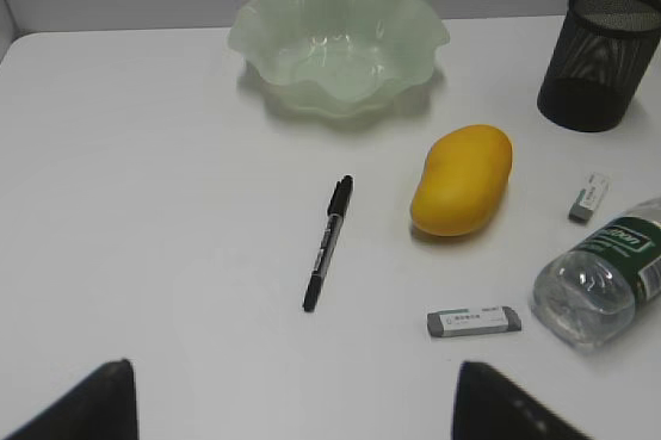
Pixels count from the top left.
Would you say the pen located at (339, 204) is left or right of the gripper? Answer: Right, as far as I can tell.
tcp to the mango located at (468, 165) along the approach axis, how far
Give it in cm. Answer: Roughly 33.9 cm ahead of the tips.
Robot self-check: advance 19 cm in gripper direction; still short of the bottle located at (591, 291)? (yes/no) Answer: yes
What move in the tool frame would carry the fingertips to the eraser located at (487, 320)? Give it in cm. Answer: Go 14.0 cm to the right, 12.2 cm down and 27.4 cm forward.
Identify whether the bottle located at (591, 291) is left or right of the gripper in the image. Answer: I'm going with right.
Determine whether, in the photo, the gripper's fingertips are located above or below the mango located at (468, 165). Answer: The gripper's fingertips appear below the mango located at (468, 165) in the photo.
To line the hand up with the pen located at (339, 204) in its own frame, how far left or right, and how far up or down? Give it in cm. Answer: To center the pen located at (339, 204) on the tool axis, the gripper moves 4.2 cm to the right and 6.6 cm down.
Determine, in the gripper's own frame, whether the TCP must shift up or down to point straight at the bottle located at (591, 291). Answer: The gripper should go down.
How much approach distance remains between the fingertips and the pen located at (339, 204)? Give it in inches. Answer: Approximately 14.7 in.
